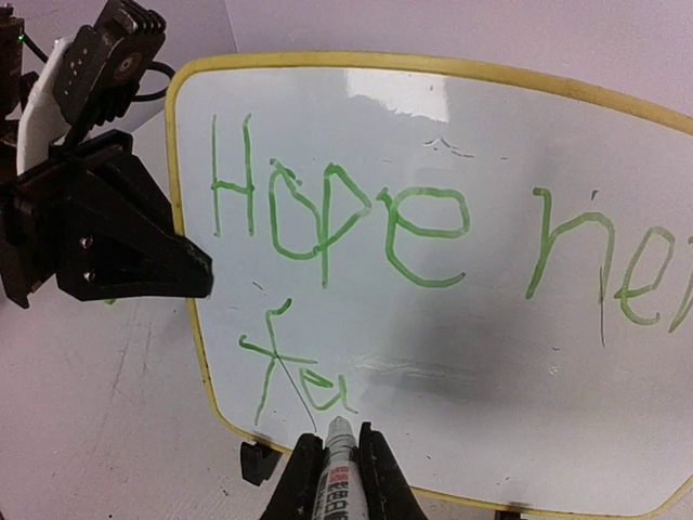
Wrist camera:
Input: Farther one, the spot at pixel <507, 311> or the marker at <338, 477>? Tell me briefly.
Output: The spot at pixel <507, 311>, it's more distant.
Input: what is distance of the spot at pixel <347, 436> to the camera
Round it. Tell me briefly.
Output: Depth: 0.10 metres.
Input: From this vantage point, how far off is the spot at pixel <92, 231>? Round it. Tell me briefly.
Output: Its depth is about 0.15 metres.
Input: Tell me: the spot at pixel <28, 367> or the spot at pixel <484, 244>, which is nearer the camera? Tell me briefly.
Output: Going with the spot at pixel <484, 244>.
